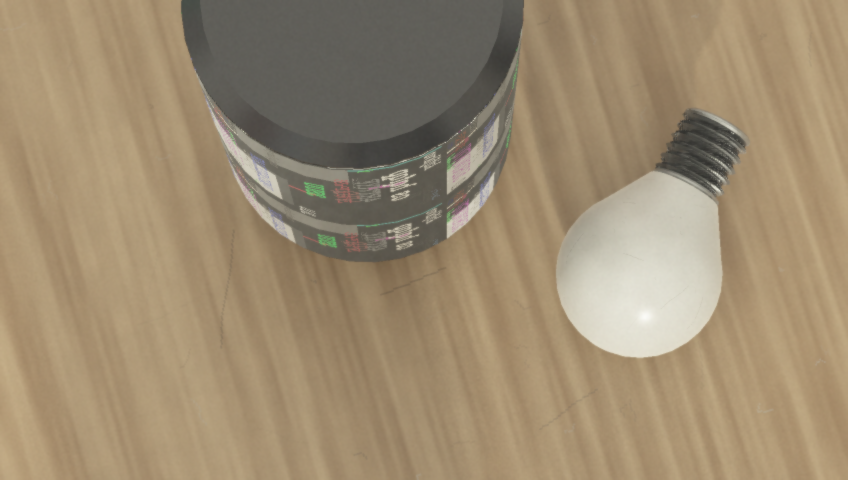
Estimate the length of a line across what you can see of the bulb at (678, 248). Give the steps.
Physical span ~ 3.2 cm
Opposite edges: (619, 190), (720, 290)
Span in pixels = sqrt((720 - 619)**2 + (290 - 190)**2) = 142 px
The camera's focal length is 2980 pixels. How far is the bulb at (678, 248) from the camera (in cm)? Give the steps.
Distance = focal length * physical span / span in pixels = 2980 * 3.2 / 142 = 67.2 cm
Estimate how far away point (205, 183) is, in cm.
68.7
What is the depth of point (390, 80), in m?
0.566
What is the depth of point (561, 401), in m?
0.678
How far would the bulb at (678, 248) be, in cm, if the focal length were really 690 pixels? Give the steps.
Distance = focal length * physical span / span in pixels = 690 * 3.2 / 142 = 15.5 cm
